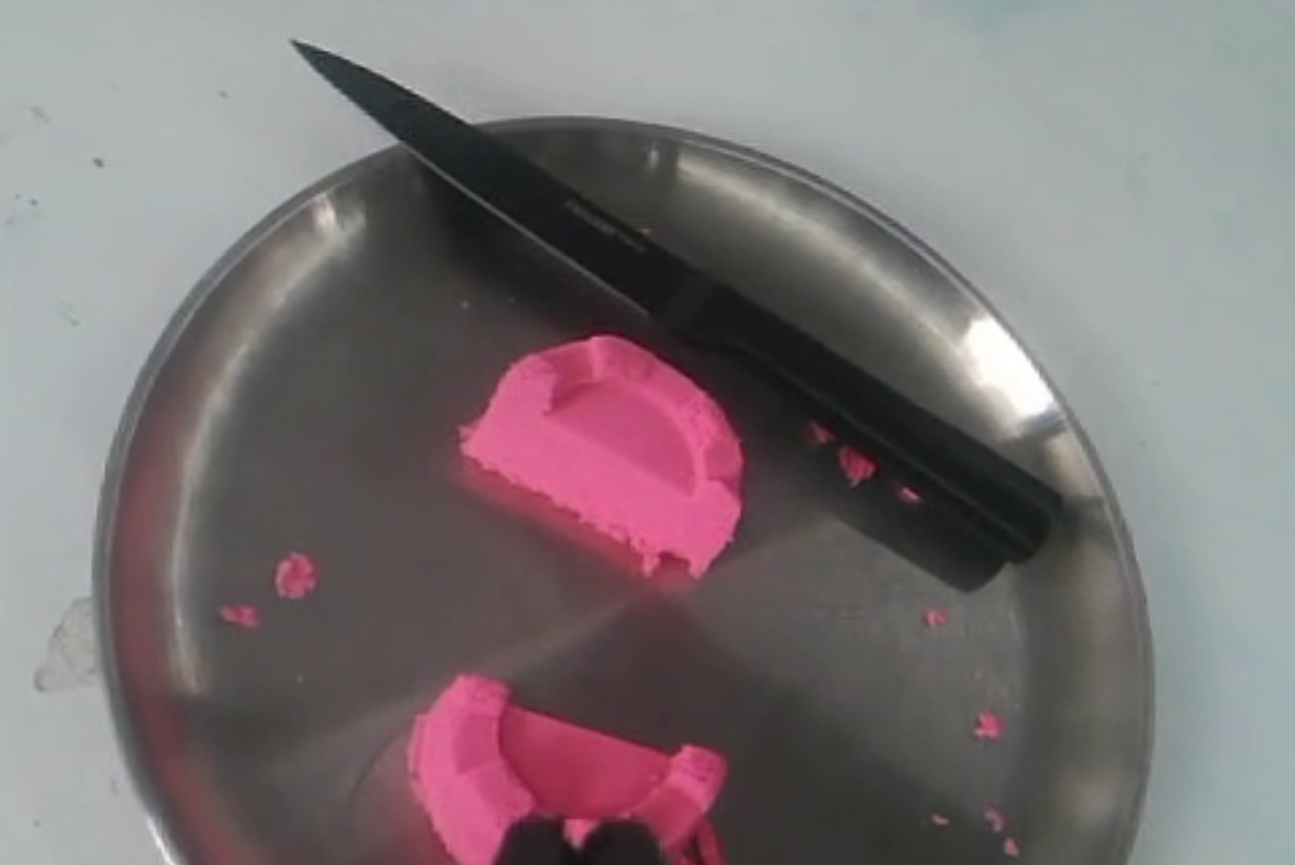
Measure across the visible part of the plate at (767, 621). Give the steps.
Real size ≈ 27.0 cm
Edge pixels: (97, 533), (1149, 671)
Size in pixels = √((1149 − 97)² + (671 − 533)²) = 1061 px
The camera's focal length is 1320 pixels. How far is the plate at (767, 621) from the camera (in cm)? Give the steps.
Distance from the camera = focal length × real size ÷ size in pixels = 1320 × 27.0 ÷ 1061 = 33.6 cm
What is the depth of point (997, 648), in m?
0.36
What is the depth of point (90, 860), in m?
0.28
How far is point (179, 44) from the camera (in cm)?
36.3
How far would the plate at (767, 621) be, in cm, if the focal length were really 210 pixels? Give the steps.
Distance from the camera = focal length × real size ÷ size in pixels = 210 × 27.0 ÷ 1061 = 5.3 cm
